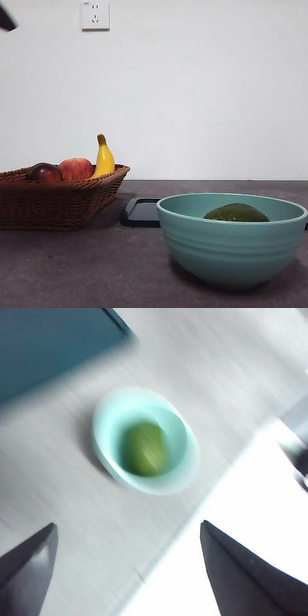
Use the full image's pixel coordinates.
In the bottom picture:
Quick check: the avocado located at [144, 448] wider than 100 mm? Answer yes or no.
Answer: no
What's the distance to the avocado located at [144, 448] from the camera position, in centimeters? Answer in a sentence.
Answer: From the viewpoint of this photo, the avocado located at [144, 448] is 34.3 cm away.
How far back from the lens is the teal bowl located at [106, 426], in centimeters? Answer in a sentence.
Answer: The teal bowl located at [106, 426] is at a depth of 36.4 cm.
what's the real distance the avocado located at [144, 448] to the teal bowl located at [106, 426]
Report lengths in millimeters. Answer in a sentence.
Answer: The actual distance between the avocado located at [144, 448] and the teal bowl located at [106, 426] is close to 58 mm.
